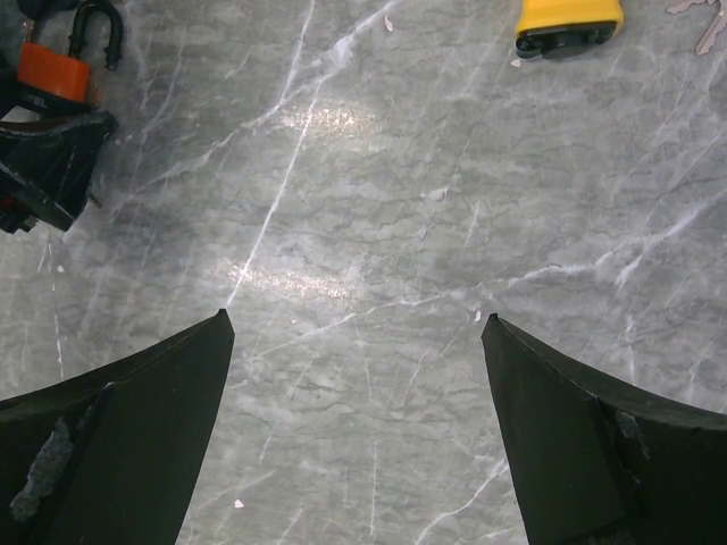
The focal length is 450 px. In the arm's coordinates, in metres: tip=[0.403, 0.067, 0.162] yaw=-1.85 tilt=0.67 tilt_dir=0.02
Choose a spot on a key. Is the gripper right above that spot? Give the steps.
Key: pixel (708, 40)
Where the gripper would land: (418, 246)
Gap right in the image ≈ 0.147 m
Gap up in the image ≈ 0.115 m
Image right, in the arm's axes = (cos(yaw), sin(yaw)) = (cos(-1.85), sin(-1.85)) = (-0.276, -0.961)
Image up, in the arm's axes = (-sin(yaw), cos(yaw)) = (0.961, -0.276)
Move = gap right · image right + gap up · image up = 0.147 · (-0.276, -0.961) + 0.115 · (0.961, -0.276) = (0.070, -0.173) m
Target = tip + move = (0.403, 0.067) + (0.070, -0.173) = (0.473, -0.106) m
Distance to move = √(0.070² + (-0.173)²) = 0.187 m
Lined up (within 0.02 m)? 0.187 ≥ 0.02, so no
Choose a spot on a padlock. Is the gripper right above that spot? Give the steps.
Padlock: pixel (51, 78)
Where the gripper would land: (418, 246)
Gap right in the image ≈ -0.244 m
Gap up in the image ≈ 0.109 m
Image right, in the arm's axes = (cos(yaw), sin(yaw)) = (cos(-1.85), sin(-1.85)) = (-0.276, -0.961)
Image up, in the arm's axes = (-sin(yaw), cos(yaw)) = (0.961, -0.276)
Move = gap right · image right + gap up · image up = -0.244 · (-0.276, -0.961) + 0.109 · (0.961, -0.276) = (0.172, 0.204) m
Target = tip + move = (0.403, 0.067) + (0.172, 0.204) = (0.575, 0.271) m
Distance to move = √(0.172² + 0.204²) = 0.267 m
Lined up (within 0.02 m)? 0.267 ≥ 0.02, so no
